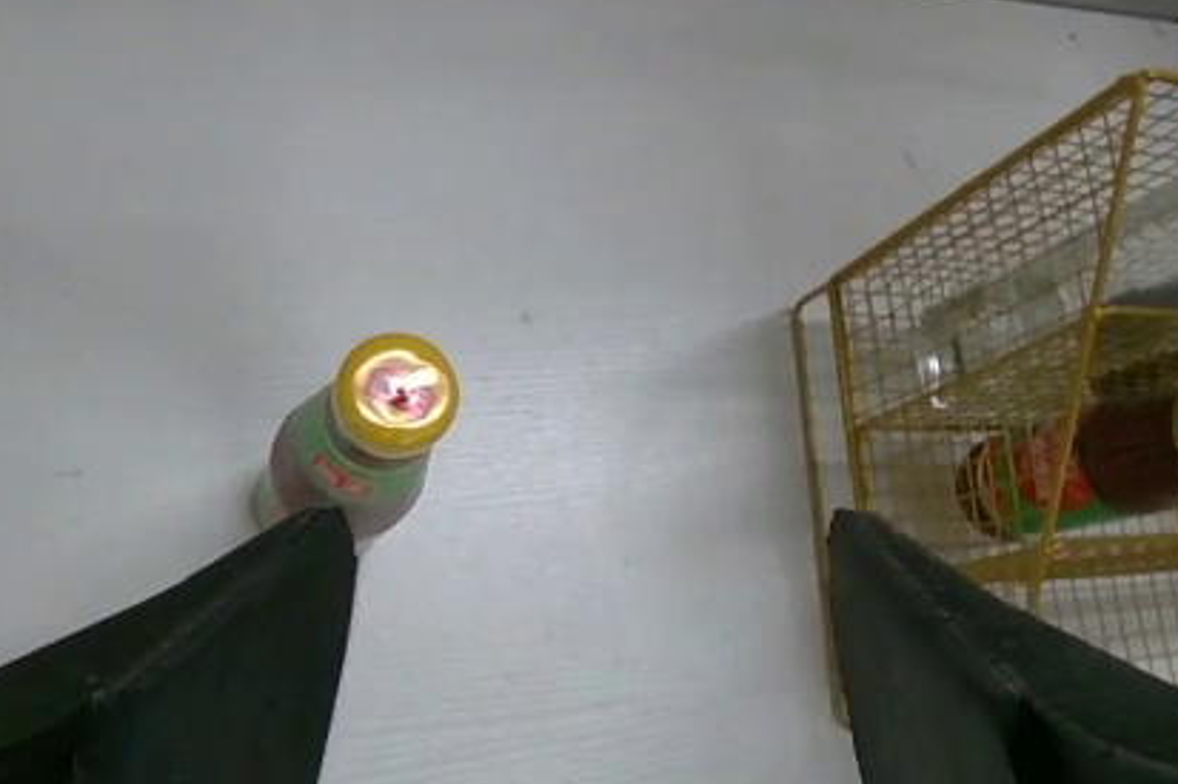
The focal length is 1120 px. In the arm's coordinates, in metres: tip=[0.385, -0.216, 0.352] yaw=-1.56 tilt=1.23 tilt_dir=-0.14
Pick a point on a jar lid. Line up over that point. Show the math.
Jar lid: pixel (392, 389)
Where the gripper would land: (300, 694)
Offset right in the picture ≈ -0.003 m
Offset up in the picture ≈ 0.067 m
Picture right, in the arm's axes = (cos(yaw), sin(yaw)) = (cos(-1.56), sin(-1.56)) = (0.011, -1.000)
Picture up, in the arm's axes = (-sin(yaw), cos(yaw)) = (1.000, 0.011)
Move = offset right × picture right + offset up × picture up = -0.003 × (0.011, -1.000) + 0.067 × (1.000, 0.011) = (0.067, 0.004) m
Target = tip + move = (0.385, -0.216) + (0.067, 0.004) = (0.452, -0.212) m
Length of the move = √(0.067² + 0.004²) = 0.067 m
Already lined up (within 0.02 m)? 0.067 ≥ 0.02, so no
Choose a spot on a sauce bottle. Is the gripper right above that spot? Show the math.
Sauce bottle: pixel (355, 446)
Where the gripper would land: (300, 694)
Offset right in the picture ≈ -0.008 m (as if seen from straight overhead; perspective puts the point's pixel right of the landing spot)
Offset up in the picture ≈ 0.057 m
Picture right, in the arm's axes = (cos(yaw), sin(yaw)) = (cos(-1.56), sin(-1.56)) = (0.011, -1.000)
Picture up, in the arm's axes = (-sin(yaw), cos(yaw)) = (1.000, 0.011)
Move = offset right × picture right + offset up × picture up = -0.008 × (0.011, -1.000) + 0.057 × (1.000, 0.011) = (0.057, 0.009) m
Target = tip + move = (0.385, -0.216) + (0.057, 0.009) = (0.442, -0.207) m
Length of the move = √(0.057² + 0.009²) = 0.058 m
Lined up (within 0.02 m)? 0.058 ≥ 0.02, so no
